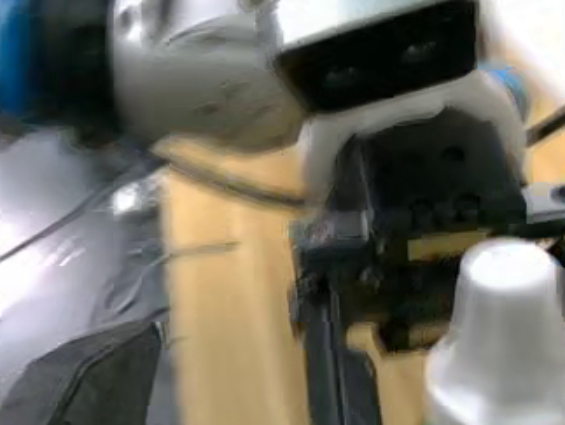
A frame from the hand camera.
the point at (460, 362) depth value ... 10cm.
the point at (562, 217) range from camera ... 16cm.
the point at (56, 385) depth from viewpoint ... 8cm.
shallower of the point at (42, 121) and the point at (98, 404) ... The point at (98, 404).
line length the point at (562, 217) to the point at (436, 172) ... 3cm.
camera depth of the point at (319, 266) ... 17cm.
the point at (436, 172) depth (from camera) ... 16cm.
